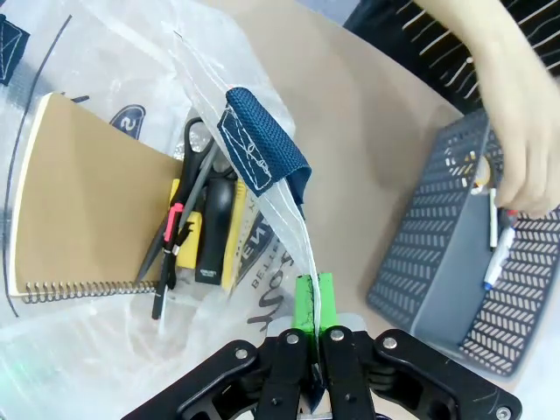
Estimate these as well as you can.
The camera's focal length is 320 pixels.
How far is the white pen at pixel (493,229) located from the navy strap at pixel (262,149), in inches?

A straight line from the white pen at pixel (493,229) to the navy strap at pixel (262,149) would be 16.0 in long.

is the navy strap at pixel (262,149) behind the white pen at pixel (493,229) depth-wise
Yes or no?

no

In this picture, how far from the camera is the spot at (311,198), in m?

From the lens, the spot at (311,198) is about 0.371 m away.

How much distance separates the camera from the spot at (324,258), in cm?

The spot at (324,258) has a depth from the camera of 36.9 cm.

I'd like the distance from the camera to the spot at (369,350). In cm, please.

The distance from the camera to the spot at (369,350) is 9.9 cm.

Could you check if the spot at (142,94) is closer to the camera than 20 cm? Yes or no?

no

